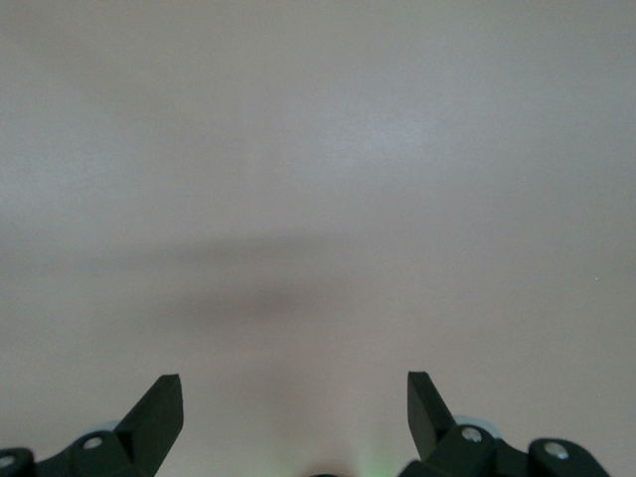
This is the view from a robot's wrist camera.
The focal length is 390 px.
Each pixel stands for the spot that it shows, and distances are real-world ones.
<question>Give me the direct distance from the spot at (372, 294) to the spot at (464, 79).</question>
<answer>The estimated distance from the spot at (464, 79) to the spot at (372, 294) is 37.5 centimetres.</answer>
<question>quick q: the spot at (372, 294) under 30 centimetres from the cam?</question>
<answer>No.</answer>
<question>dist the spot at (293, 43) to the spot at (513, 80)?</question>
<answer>The estimated distance from the spot at (513, 80) to the spot at (293, 43) is 34.7 centimetres.</answer>
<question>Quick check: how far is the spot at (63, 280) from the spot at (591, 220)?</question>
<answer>As the crow flies, the spot at (63, 280) to the spot at (591, 220) is 90.5 centimetres.</answer>
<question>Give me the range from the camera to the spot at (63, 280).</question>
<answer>The spot at (63, 280) lies at roughly 66.9 centimetres from the camera.</answer>
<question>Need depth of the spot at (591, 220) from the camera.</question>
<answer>By my estimate, the spot at (591, 220) is 62.6 centimetres from the camera.</answer>
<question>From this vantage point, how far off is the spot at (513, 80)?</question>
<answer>Seen from the camera, the spot at (513, 80) lies at a depth of 59.5 centimetres.</answer>
